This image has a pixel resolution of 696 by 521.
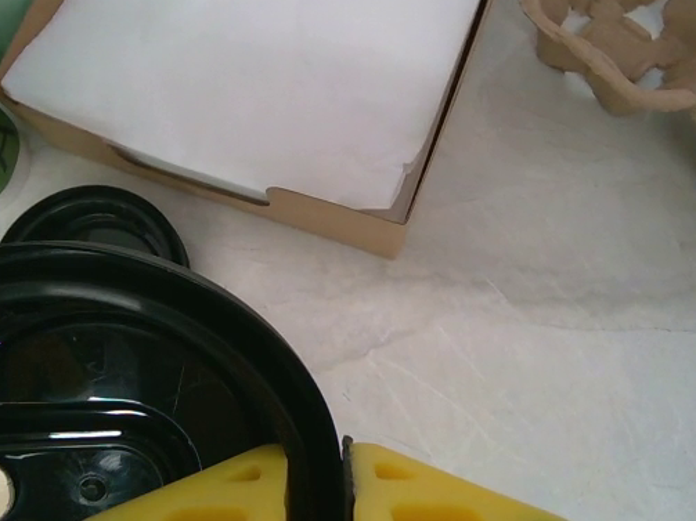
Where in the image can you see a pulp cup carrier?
[649,18]

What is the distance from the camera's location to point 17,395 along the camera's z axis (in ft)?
0.317

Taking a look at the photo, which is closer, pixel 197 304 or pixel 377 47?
pixel 197 304

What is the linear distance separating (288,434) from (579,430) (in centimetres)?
21.5

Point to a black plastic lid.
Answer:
(83, 393)

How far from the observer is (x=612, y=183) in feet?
0.949

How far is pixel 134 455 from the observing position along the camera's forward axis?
9.8 centimetres

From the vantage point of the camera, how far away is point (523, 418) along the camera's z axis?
260mm

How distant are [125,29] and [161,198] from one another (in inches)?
3.41

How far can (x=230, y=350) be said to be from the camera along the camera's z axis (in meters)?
0.084

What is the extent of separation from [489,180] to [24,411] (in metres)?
0.245

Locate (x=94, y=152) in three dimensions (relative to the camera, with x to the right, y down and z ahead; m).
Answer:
(-0.131, -0.056, 0.273)

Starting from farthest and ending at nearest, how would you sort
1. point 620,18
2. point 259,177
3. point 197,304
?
point 620,18
point 259,177
point 197,304

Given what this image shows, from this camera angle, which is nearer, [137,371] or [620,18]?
[137,371]

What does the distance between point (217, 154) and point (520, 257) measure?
15.8cm

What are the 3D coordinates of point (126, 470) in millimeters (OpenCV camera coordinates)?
(-42, 40, 99)

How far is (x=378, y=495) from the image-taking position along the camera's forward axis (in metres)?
0.070

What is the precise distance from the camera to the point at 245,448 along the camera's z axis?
3.93 inches

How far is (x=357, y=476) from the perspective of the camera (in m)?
0.076
